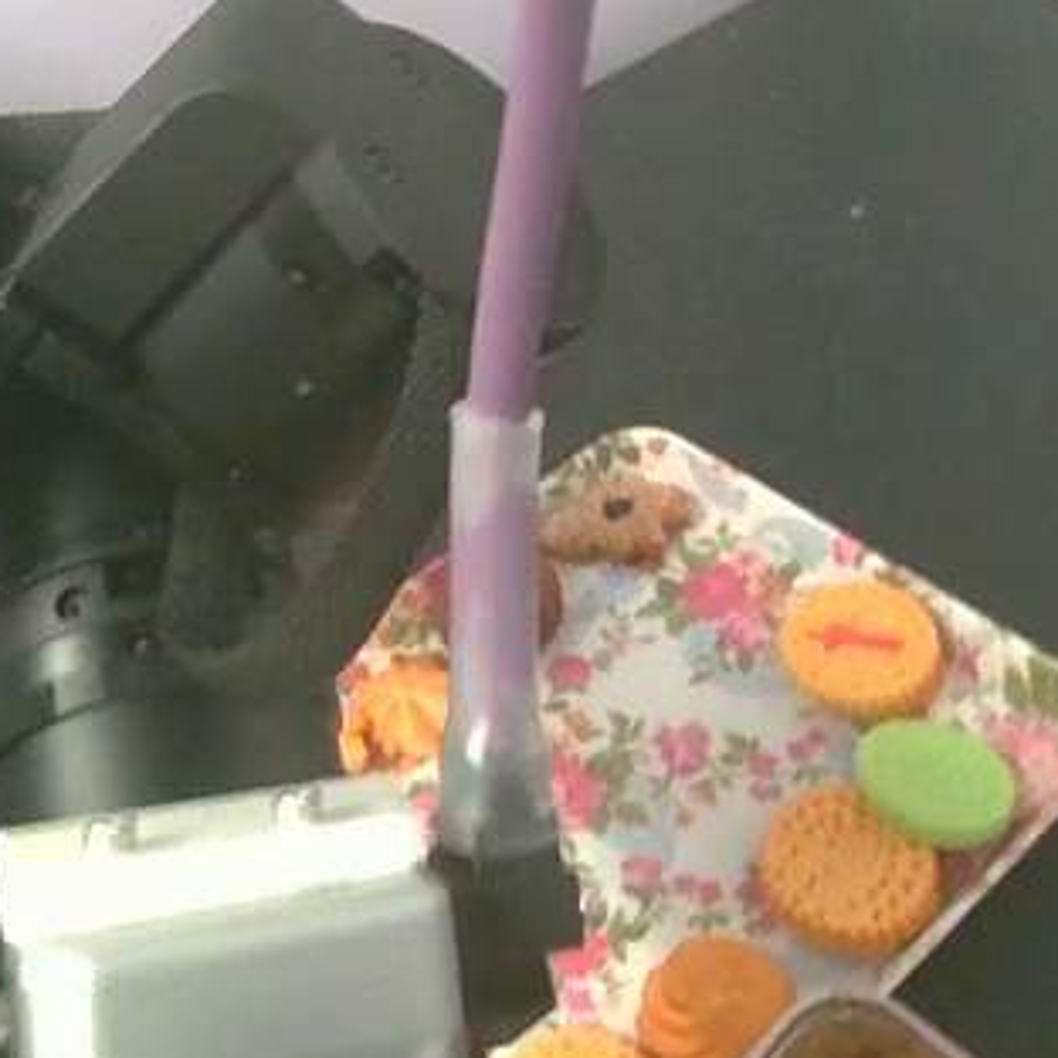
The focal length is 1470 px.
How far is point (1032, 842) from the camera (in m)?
0.389
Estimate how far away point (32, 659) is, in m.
0.203
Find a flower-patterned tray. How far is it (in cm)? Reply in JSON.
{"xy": [686, 730], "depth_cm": 45.7}
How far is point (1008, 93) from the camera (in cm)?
69.0
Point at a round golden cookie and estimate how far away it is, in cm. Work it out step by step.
Location: (856, 883)
Opposite edges: (772, 817), (916, 935)
Apparent size = sqrt((916 - 772)^2 + (935 - 817)^2) = 186 px
Actual size ≈ 4.8 cm
Depth = focal length * actual size / apparent size = 1470 * 4.8 / 186 = 37.9 cm
